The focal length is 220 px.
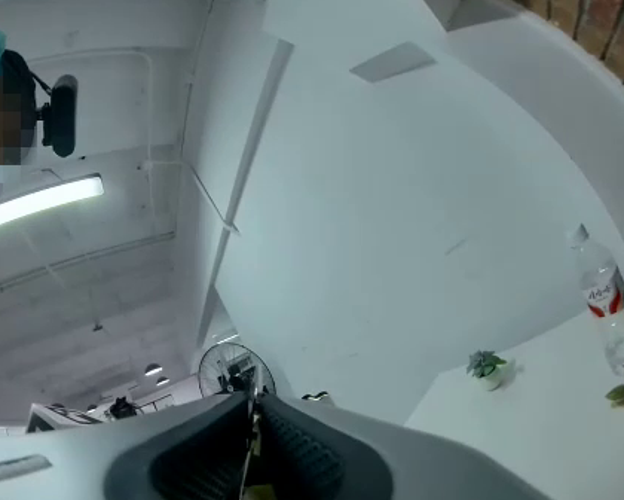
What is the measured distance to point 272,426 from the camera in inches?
3.22

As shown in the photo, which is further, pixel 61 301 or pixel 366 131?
pixel 61 301

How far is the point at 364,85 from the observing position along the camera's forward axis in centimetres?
74.3

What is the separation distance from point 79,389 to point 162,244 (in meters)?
5.267

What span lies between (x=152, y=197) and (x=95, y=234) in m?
0.936

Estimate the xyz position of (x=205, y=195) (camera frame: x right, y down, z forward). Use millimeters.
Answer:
(-881, -488, 1777)

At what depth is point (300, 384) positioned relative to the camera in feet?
4.854

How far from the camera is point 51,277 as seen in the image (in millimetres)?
1752

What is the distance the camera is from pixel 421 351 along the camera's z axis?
79.2cm

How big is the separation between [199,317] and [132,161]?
7.676 ft

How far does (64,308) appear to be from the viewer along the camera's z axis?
7.184ft

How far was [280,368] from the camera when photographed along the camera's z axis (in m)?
1.660

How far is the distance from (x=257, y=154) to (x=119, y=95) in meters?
1.389

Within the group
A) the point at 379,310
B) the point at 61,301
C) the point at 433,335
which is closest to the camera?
the point at 433,335

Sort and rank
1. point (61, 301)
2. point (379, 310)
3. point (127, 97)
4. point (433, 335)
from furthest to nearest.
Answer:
point (61, 301)
point (127, 97)
point (379, 310)
point (433, 335)

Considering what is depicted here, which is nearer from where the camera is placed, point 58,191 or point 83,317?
point 58,191

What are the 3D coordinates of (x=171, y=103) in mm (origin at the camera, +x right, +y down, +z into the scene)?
(-1131, -1342, 1587)

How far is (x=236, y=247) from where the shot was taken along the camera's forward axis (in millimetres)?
1726

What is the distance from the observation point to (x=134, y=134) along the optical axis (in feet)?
5.165

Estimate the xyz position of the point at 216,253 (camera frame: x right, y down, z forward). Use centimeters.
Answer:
(-86.0, 1.8, 192.0)

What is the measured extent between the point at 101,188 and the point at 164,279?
270.7 centimetres

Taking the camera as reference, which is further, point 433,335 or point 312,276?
point 312,276

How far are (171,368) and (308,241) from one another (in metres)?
5.778
